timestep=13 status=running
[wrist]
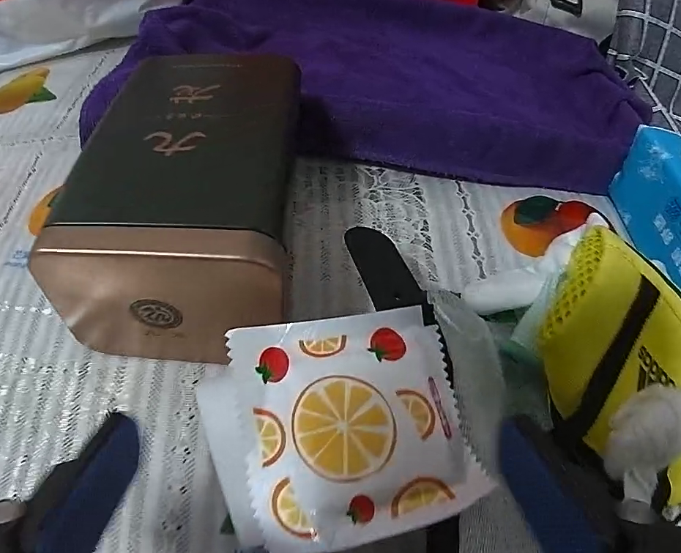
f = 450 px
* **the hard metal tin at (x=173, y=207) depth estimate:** 12cm
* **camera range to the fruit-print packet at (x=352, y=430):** 11cm
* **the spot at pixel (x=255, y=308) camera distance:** 13cm
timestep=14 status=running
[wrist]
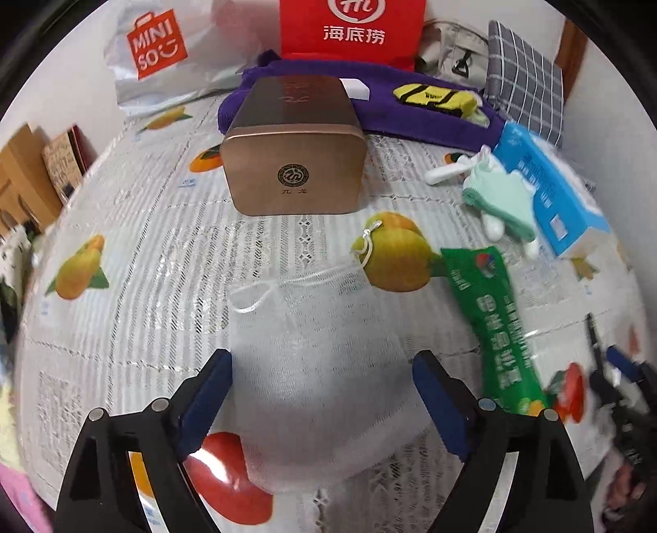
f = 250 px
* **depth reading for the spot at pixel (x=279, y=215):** 16cm
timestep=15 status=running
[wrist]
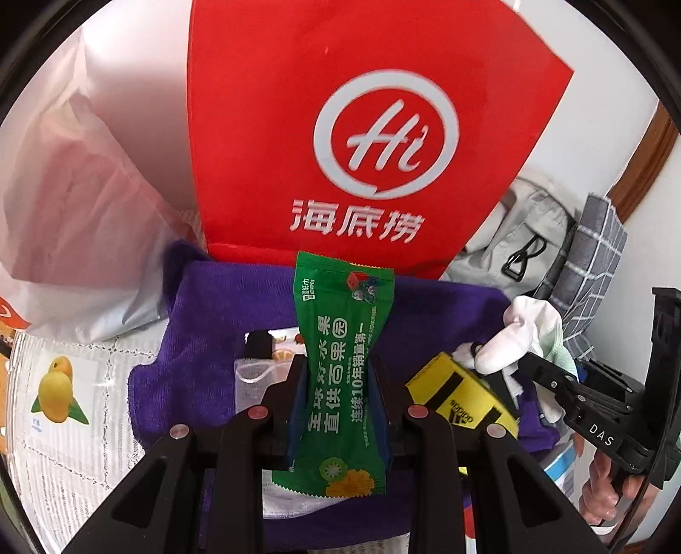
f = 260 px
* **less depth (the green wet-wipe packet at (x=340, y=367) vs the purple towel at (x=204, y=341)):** The green wet-wipe packet
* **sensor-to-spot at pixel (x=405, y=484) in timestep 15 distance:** 16cm
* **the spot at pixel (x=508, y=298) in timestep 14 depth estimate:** 13cm
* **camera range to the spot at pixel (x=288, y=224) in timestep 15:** 18cm
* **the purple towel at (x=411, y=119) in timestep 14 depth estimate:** 20cm
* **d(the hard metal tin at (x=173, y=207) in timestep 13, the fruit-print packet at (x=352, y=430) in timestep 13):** 8cm
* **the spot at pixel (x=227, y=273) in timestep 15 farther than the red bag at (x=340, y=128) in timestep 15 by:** 8cm
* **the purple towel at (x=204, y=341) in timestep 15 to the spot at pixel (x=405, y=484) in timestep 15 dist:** 19cm
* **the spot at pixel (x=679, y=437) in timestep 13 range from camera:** 11cm
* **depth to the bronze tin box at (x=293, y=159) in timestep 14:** 13cm
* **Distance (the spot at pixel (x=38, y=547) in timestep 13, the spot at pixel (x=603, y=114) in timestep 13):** 39cm
